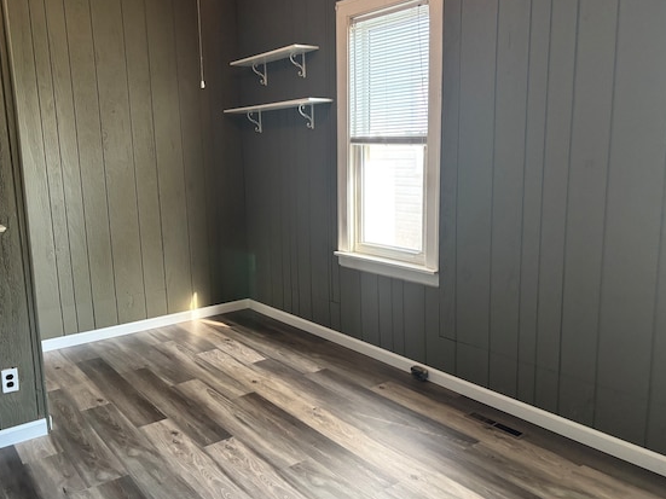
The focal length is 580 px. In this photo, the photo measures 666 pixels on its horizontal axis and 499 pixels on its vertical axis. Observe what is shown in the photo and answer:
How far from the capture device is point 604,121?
2424 millimetres

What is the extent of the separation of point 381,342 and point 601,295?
1488 mm

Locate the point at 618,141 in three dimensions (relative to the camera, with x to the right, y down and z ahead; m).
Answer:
(1.16, -0.44, 2.39)

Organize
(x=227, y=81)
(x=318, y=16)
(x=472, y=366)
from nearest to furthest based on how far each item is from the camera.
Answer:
(x=472, y=366), (x=318, y=16), (x=227, y=81)

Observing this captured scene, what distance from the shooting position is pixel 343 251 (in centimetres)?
386

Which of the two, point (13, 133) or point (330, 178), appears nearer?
point (13, 133)

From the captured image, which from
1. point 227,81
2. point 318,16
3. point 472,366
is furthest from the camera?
point 227,81

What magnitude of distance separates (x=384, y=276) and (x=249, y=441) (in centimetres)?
134

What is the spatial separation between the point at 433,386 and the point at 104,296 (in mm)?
2457

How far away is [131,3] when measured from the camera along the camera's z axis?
159 inches

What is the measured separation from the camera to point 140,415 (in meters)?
3.00

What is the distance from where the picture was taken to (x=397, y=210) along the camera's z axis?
350 cm

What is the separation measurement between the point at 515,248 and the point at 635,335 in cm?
65

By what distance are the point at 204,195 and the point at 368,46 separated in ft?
6.02

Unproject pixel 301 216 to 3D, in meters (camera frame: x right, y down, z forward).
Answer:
(-0.23, -0.24, 4.21)

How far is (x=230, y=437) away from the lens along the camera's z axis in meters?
2.76

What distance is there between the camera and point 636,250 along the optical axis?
2393 millimetres

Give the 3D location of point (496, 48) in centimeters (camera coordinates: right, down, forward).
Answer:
(78, -96, 279)

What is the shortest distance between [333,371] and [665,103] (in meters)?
2.24

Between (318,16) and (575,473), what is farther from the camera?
(318,16)

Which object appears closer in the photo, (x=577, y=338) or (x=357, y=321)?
(x=577, y=338)

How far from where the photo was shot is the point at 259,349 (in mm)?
3956

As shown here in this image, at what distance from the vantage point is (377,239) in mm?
3675
